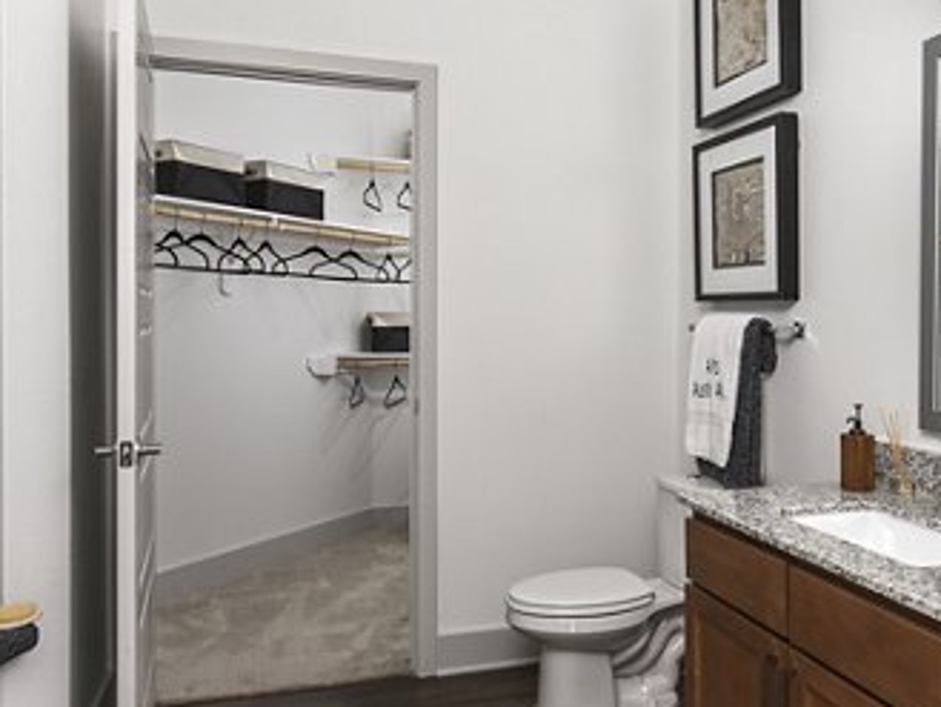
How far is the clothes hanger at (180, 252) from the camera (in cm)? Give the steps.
Opposite edges: (153, 250), (212, 250)
Actual span ≈ 25.8 cm
Span in pixels = 212 - 153 = 59 px
Focal length ≈ 860 px
Distance from the camera = focal length · actual span / span in pixels = 860 · 25.8 / 59 = 376.1 cm
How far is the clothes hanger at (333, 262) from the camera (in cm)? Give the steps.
Opposite edges: (303, 255), (364, 261)
Actual span ≈ 33.2 cm
Span in pixels = √((364 - 303)² + (261 - 255)²) = 61 px
Distance from the camera = focal length · actual span / span in pixels = 860 · 33.2 / 61 = 468.1 cm
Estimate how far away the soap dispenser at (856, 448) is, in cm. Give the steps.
Opposite edges: (858, 403), (858, 493)
Actual span ≈ 22.0 cm
Span in pixels = 493 - 403 = 90 px
Distance from the camera = focal length · actual span / span in pixels = 860 · 22.0 / 90 = 210.2 cm
